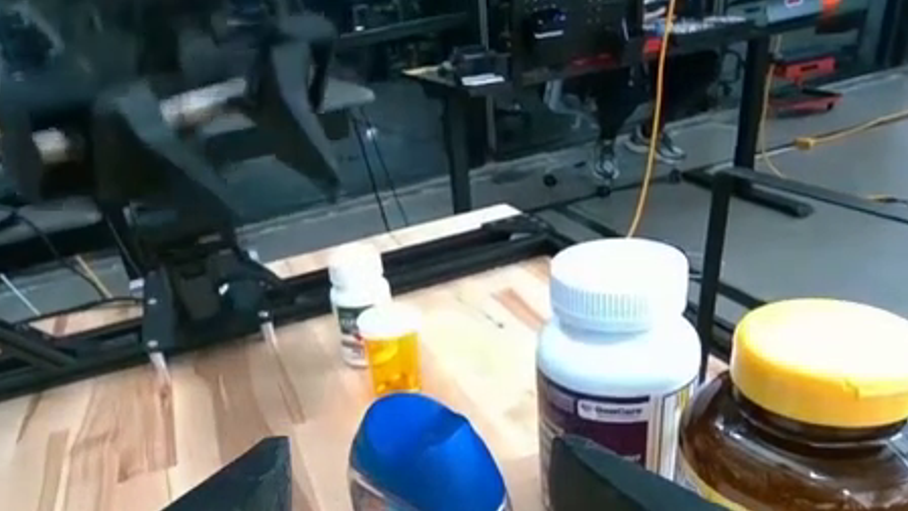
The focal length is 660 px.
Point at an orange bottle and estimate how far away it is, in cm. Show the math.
Position in the image: (390, 353)
Edge pixels: (362, 351), (420, 343)
Apparent size = √((420 − 362)² + (351 − 343)²) = 59 px
Real size ≈ 4.3 cm
Distance = focal length × real size / apparent size = 660 × 4.3 / 59 = 48.1 cm
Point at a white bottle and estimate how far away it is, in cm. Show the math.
Position in the image: (357, 288)
Edge pixels: (359, 244), (359, 368)
Apparent size = 368 − 244 = 124 px
Real size ≈ 10.2 cm
Distance = focal length × real size / apparent size = 660 × 10.2 / 124 = 54.3 cm
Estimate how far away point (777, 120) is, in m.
3.700
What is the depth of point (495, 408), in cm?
46.9
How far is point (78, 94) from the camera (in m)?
0.276
